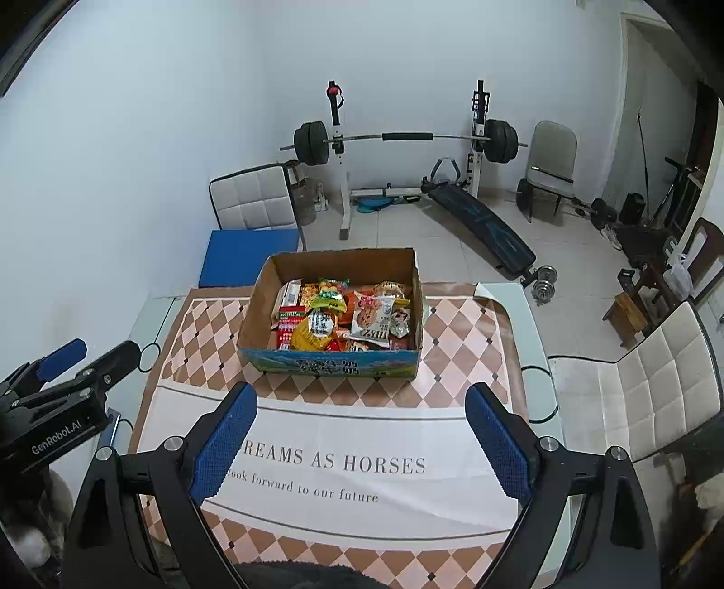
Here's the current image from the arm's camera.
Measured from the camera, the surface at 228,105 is 109 centimetres away.
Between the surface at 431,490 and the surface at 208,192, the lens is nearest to the surface at 431,490.
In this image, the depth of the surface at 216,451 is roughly 8 centimetres.
